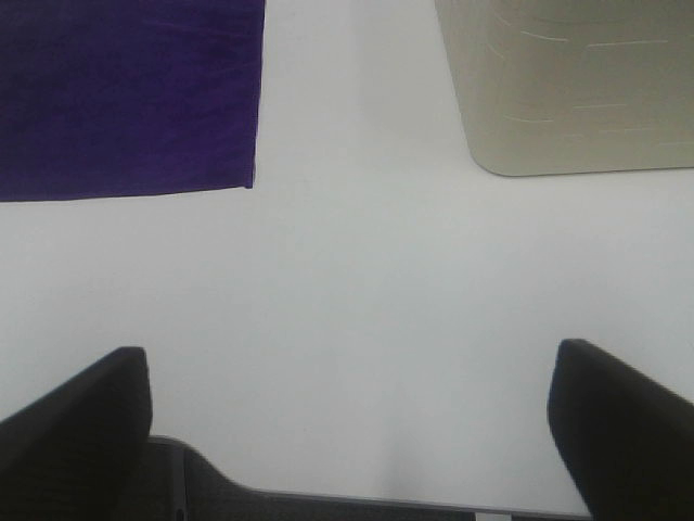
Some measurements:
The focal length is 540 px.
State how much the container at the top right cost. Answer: I can't tell what the container cost from a photo.
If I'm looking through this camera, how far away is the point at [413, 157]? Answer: 436 millimeters
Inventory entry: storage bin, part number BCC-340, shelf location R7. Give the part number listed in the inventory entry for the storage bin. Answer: The part number listed is BCC-340.
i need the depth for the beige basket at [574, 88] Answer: 341 millimeters
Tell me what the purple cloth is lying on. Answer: On a white surface
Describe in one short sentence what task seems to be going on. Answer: The gripper is open over a white surface, perhaps about to handle one of the items on it, but the exact task isn't clear.
